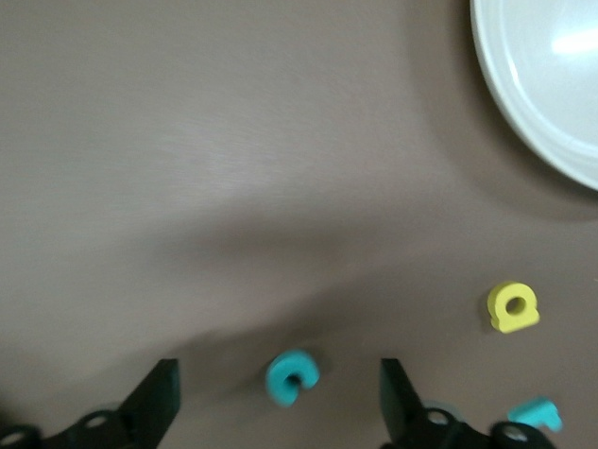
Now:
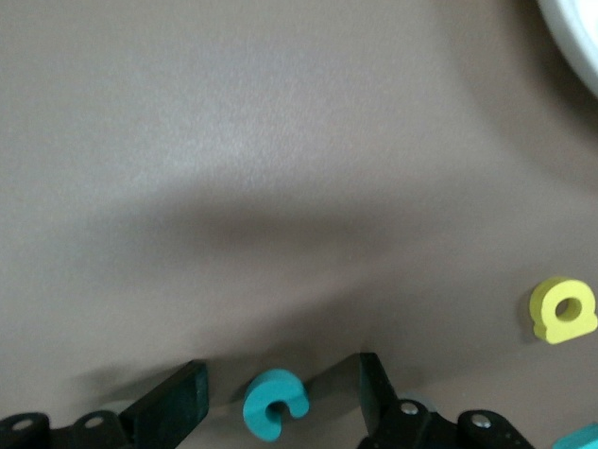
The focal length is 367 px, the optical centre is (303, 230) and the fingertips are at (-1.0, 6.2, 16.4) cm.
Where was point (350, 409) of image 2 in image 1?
[353, 379]
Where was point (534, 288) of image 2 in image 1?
[490, 289]
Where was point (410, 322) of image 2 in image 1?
[395, 315]
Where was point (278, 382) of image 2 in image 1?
[295, 360]
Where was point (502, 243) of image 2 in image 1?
[465, 255]
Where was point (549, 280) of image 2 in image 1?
[501, 283]
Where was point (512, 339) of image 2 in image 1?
[474, 329]
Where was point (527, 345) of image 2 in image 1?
[486, 334]
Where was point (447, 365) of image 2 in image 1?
[424, 349]
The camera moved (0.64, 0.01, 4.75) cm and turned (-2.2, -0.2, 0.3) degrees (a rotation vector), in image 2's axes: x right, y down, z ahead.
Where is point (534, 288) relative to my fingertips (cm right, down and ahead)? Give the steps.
Same point in image 1: (490, 289)
Lens distortion: small
Without the rotation = (490, 289) rotated by (2.2, 0.2, -0.3) degrees = (491, 274)
Shift in x = 491 - 534 = -43 px
Pixels from centre = 491 - 303 = 188 px
Depth = (focal length * move right - pixels from centre * move ahead) / shift = (367 * 0.64 - 188 * 4.75) / (-43) = (234.88 - 893) / (-43) = -658.12 / (-43) = 15.3 cm
Right of the camera = (x - centre x) * depth / focal length = (534 - 303) * 15.3 / 367 = 9.6 cm
Down from the camera = (y - centre y) * depth / focal length = (288 - 230) * 15.3 / 367 = 2.4 cm
From the fingertips = (right, down, depth) - fingertips = (9.6, 2.4, 15.3) - (-1.0, 6.2, 16.4) = (10.6, -3.8, -1.1) cm
Would the fingertips close on that exact spot? no
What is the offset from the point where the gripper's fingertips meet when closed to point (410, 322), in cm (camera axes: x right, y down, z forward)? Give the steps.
Same point in image 1: (395, 315)
Lens distortion: small
Without the rotation = (395, 315) rotated by (2.2, 0.2, -0.3) degrees = (396, 300)
Shift in y = 300 - 322 = -22 px
Pixels from centre = 300 - 230 = 70 px
Depth = (focal length * move down - pixels from centre * move ahead) / shift = (367 * 0.01 - 70 * 4.75) / (-22) = (3.67 - 332.5) / (-22) = -328.83 / (-22) = 14.9 cm
Right of the camera = (x - centre x) * depth / focal length = (410 - 303) * 14.9 / 367 = 4.3 cm
Down from the camera = (y - centre y) * depth / focal length = (322 - 230) * 14.9 / 367 = 3.7 cm
From the fingertips = (right, down, depth) - fingertips = (4.3, 3.7, 14.9) - (-1.0, 6.2, 16.4) = (5.3, -2.5, -1.5) cm
Would the fingertips close on that exact spot? no
